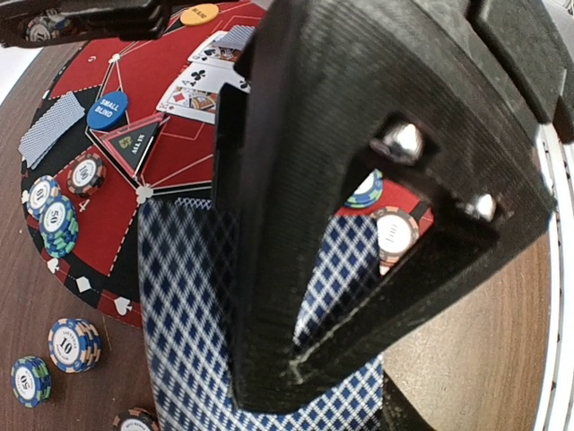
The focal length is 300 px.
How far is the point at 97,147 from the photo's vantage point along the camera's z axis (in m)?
0.235

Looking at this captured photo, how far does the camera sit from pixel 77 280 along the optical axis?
0.194 meters

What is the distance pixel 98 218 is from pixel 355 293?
9.02 inches

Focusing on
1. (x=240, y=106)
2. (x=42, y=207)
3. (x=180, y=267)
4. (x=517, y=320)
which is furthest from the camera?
(x=42, y=207)

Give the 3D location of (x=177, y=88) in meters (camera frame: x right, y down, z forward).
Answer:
(-0.112, -0.128, 0.252)

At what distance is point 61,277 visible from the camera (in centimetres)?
19.4

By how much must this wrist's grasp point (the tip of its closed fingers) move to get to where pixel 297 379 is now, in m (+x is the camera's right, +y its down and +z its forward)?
(-0.001, -0.021, -0.036)

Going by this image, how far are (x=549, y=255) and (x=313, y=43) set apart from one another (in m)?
0.286

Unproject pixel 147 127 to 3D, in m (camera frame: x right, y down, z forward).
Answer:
(-0.130, -0.085, 0.235)

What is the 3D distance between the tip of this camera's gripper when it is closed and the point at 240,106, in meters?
0.096

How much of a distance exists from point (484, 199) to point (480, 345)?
0.637ft

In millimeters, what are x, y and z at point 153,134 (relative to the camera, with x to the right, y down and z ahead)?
(-122, -78, 234)

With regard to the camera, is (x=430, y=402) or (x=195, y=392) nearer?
(x=195, y=392)

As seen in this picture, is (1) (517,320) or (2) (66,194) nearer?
(1) (517,320)

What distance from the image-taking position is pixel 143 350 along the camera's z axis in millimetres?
180

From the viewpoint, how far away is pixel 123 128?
0.239m

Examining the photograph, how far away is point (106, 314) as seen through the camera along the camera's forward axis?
0.186 m

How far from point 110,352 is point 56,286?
0.077 meters

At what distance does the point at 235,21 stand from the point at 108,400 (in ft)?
1.284

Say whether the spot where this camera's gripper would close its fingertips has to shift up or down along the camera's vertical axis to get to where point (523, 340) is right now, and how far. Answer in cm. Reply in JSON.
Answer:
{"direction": "down", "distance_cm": 3.8}

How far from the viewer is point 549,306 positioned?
18.5 cm

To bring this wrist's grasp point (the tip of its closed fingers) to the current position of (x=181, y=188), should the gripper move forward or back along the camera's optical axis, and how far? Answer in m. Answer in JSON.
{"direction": "forward", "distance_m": 0.126}

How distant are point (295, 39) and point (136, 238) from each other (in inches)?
8.55

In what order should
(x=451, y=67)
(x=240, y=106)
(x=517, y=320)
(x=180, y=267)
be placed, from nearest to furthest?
1. (x=451, y=67)
2. (x=180, y=267)
3. (x=240, y=106)
4. (x=517, y=320)

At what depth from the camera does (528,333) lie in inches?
7.05

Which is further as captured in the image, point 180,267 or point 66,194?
point 66,194

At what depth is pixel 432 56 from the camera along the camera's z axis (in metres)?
0.027
